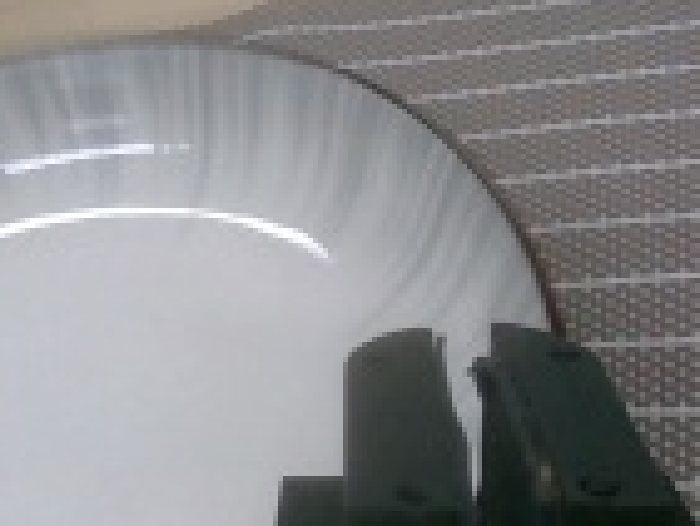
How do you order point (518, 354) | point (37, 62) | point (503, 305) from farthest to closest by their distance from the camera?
point (37, 62) > point (503, 305) > point (518, 354)

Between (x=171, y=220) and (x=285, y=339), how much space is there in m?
0.041

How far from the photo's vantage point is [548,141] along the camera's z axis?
209 millimetres

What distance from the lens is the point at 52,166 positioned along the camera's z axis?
0.226m

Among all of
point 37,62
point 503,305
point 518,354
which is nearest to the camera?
point 518,354

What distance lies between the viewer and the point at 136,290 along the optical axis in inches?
8.20

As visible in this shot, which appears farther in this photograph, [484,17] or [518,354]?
[484,17]

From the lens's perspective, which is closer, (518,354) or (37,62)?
(518,354)

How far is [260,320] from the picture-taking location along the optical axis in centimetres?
19.5

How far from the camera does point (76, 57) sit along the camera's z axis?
0.744ft

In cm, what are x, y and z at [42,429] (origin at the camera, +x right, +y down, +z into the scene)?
(-5.6, 3.1, 19.5)

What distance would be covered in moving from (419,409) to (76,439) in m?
0.115

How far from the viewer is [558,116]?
0.213 metres

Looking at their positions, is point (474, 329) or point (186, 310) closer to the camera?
point (474, 329)

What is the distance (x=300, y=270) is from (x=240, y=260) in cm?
1.3

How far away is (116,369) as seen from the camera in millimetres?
199

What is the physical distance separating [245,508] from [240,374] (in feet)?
0.087

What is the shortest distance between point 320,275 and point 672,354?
0.063 metres

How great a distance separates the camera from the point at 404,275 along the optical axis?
184 millimetres

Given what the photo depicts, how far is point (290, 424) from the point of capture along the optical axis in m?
0.181

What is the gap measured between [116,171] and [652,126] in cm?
10.6

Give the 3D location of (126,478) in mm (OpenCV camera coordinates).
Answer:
(-39, 38, 185)

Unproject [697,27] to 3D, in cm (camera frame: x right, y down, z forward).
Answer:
(6.9, -4.6, 21.7)
